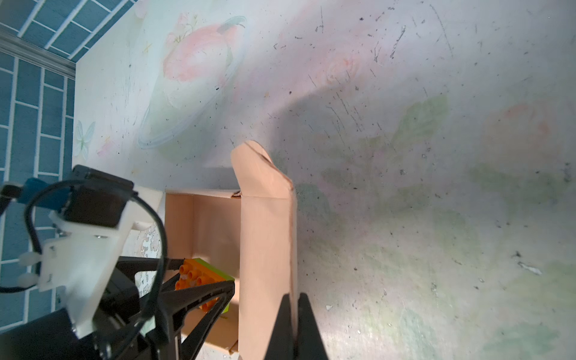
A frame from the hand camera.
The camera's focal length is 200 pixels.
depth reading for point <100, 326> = 0.128 meters.
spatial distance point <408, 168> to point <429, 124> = 0.037 meters.
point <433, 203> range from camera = 0.166 meters.
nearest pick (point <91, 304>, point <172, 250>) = Point <91, 304>.
